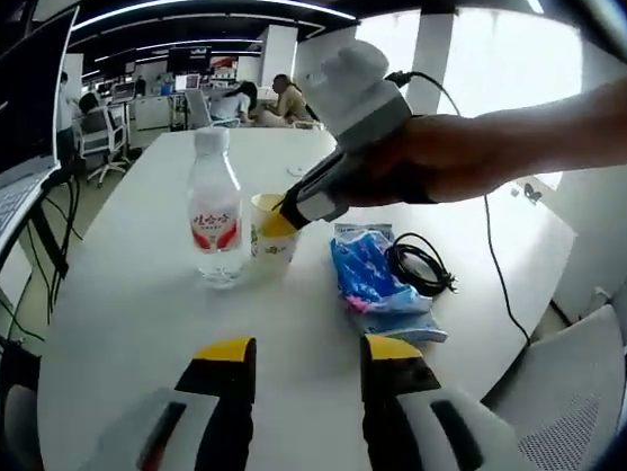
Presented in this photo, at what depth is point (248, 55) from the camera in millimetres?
4668

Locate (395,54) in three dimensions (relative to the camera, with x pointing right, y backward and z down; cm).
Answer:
(134.7, -284.1, -291.3)

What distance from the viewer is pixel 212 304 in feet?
0.774

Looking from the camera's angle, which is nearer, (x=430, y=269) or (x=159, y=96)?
(x=430, y=269)

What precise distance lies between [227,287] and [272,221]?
0.102 m

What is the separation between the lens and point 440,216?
51.2 centimetres

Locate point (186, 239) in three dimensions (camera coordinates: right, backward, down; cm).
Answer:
(-18.8, -31.6, 0.6)

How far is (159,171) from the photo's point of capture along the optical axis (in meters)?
0.500

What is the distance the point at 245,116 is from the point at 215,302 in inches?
98.86

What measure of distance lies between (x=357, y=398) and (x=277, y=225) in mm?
182

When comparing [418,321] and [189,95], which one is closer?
[418,321]

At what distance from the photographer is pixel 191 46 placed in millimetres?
2095

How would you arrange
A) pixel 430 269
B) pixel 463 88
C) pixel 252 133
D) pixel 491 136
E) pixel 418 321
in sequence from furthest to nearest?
pixel 463 88 → pixel 252 133 → pixel 430 269 → pixel 418 321 → pixel 491 136

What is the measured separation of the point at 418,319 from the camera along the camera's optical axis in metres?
0.247

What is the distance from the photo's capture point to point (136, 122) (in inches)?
145.93

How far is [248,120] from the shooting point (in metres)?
2.339

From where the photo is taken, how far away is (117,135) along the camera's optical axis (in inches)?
69.92

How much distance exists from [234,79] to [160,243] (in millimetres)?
6351

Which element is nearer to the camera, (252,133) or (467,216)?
(467,216)

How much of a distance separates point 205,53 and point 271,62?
2828mm

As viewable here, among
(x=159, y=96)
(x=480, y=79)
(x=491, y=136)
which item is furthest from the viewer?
(x=159, y=96)

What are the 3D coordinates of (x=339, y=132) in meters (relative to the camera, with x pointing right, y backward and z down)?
(0.020, -0.165, -0.077)

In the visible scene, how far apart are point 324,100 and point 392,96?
1.96 inches
